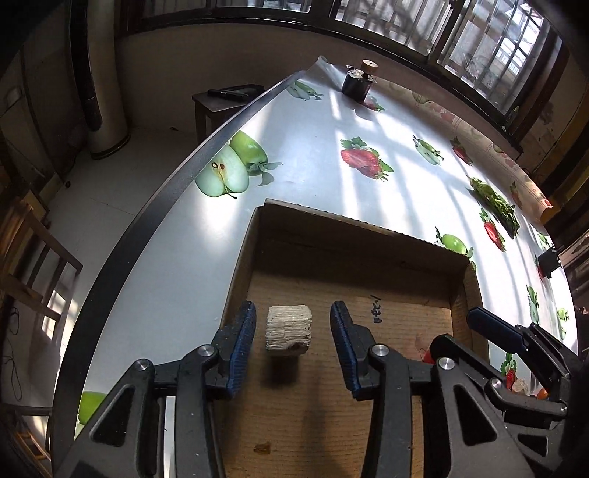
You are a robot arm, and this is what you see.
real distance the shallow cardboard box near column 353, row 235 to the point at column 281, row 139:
15.5 cm.
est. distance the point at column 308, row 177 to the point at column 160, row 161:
137.0 cm.
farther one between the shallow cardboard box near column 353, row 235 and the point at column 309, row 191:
The point at column 309, row 191.
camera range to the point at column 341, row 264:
17.4 cm.
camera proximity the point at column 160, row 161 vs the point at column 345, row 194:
The point at column 345, row 194.
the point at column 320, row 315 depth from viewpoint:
15.2 cm.
